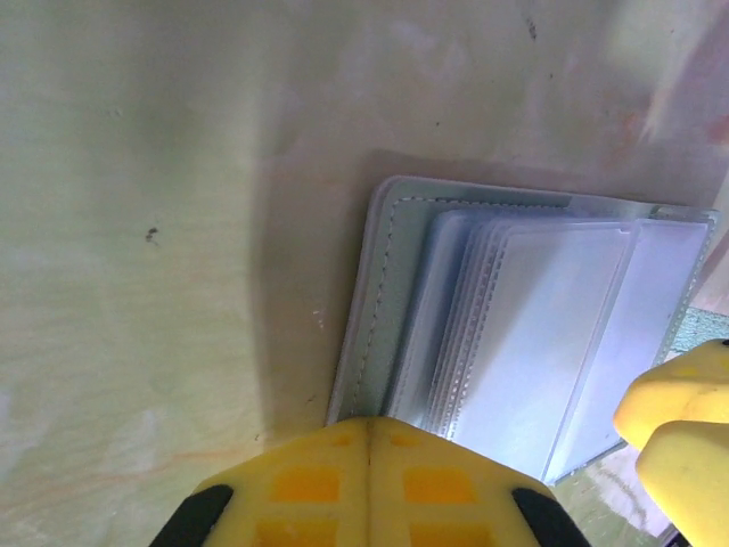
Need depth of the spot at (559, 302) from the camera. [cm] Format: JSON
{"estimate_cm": 10.7}
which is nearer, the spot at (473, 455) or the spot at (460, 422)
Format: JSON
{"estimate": "spot at (473, 455)"}
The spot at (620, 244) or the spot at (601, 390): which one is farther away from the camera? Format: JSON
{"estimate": "spot at (601, 390)"}
